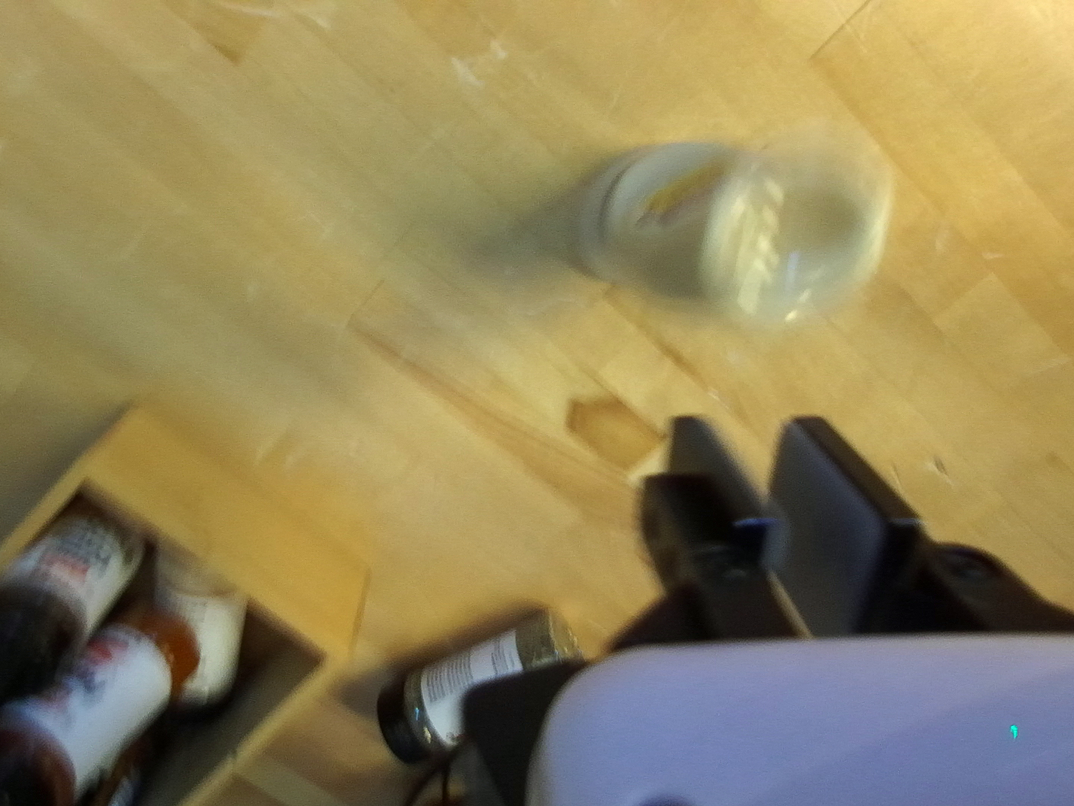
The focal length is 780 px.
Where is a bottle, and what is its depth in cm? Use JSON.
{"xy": [421, 701], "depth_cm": 39.6}
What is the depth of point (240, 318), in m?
0.348
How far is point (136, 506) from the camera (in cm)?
32.1
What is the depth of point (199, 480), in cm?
36.0
